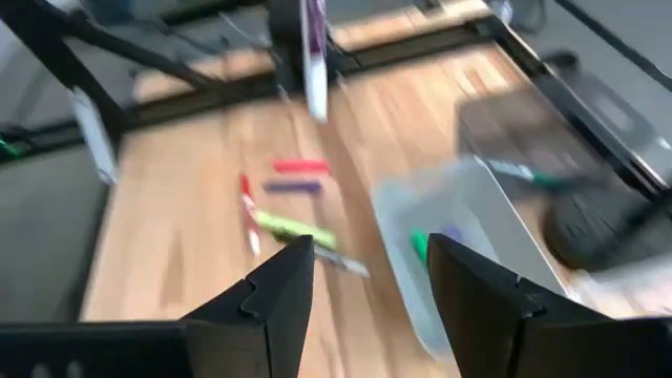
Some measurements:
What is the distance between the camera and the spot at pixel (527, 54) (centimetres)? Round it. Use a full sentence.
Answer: The spot at pixel (527, 54) sits 59 cm from the camera.
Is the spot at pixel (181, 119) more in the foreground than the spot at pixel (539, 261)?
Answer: no
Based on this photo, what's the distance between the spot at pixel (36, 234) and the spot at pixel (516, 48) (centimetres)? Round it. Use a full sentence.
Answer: The spot at pixel (36, 234) and the spot at pixel (516, 48) are 86 cm apart.
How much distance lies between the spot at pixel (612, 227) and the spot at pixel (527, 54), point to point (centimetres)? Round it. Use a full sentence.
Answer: The spot at pixel (612, 227) and the spot at pixel (527, 54) sit about 35 cm from each other.
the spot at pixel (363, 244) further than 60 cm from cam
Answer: no
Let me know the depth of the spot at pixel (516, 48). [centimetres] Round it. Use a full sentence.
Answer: The image puts the spot at pixel (516, 48) at a depth of 61 cm.
